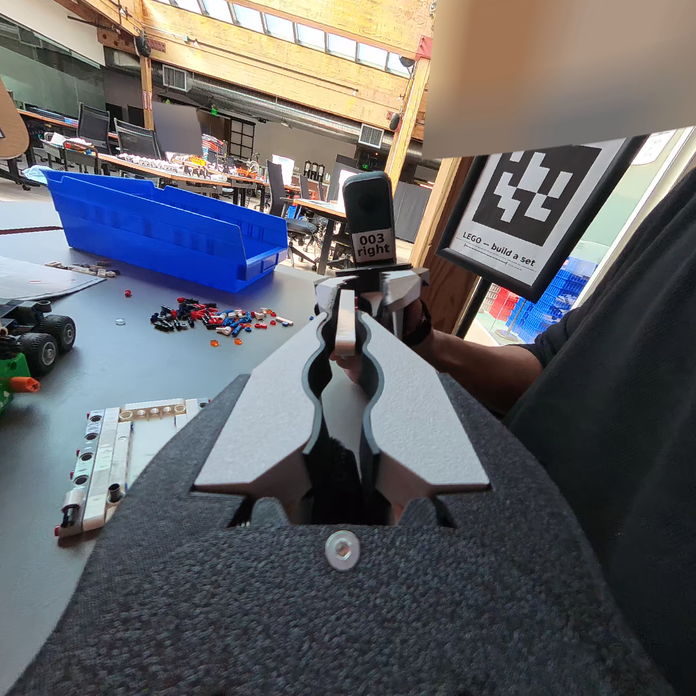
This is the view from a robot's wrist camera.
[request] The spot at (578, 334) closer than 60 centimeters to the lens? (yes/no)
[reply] yes
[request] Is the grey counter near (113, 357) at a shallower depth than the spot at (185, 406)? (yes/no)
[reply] no
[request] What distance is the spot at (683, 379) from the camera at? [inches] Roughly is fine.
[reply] Somewhere near 7 inches.
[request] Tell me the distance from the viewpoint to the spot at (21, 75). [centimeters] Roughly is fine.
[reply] Estimated at 462 centimeters.
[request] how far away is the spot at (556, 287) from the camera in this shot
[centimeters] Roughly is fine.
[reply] Approximately 304 centimeters.
